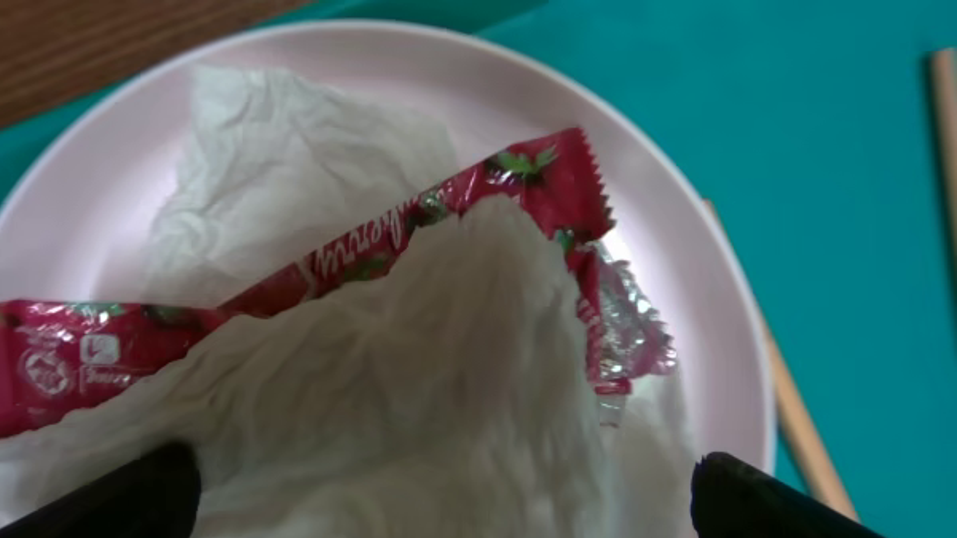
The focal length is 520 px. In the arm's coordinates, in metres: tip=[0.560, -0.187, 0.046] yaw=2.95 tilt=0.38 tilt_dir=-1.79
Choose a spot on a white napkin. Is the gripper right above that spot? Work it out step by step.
White napkin: at (307, 158)
Spot straight below the gripper: (443, 466)
Offset right in the image ≈ -0.032 m
Offset up in the image ≈ 0.061 m
Image right, in the arm's axes = (cos(yaw), sin(yaw)) = (cos(2.95), sin(2.95)) = (-0.982, 0.190)
Image up, in the arm's axes = (-sin(yaw), cos(yaw)) = (-0.190, -0.982)
Move = offset right * image right + offset up * image up = -0.032 * (-0.982, 0.190) + 0.061 * (-0.190, -0.982) = (0.020, -0.066) m
Goal = tip + move = (0.560, -0.187) + (0.020, -0.066) = (0.580, -0.253) m
Length of the move = sqrt(0.020^2 + (-0.066)^2) = 0.069 m
Lined up (within 0.02 m)? 0.069 >= 0.02, so no
